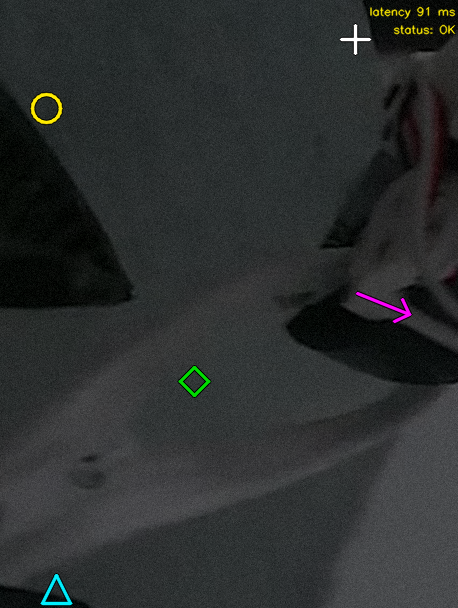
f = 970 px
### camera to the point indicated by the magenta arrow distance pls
0.181 m

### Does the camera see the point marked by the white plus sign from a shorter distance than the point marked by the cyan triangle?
no

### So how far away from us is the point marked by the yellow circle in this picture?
0.398 m

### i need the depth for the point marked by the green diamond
0.472 m

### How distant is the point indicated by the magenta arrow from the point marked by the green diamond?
0.298 m

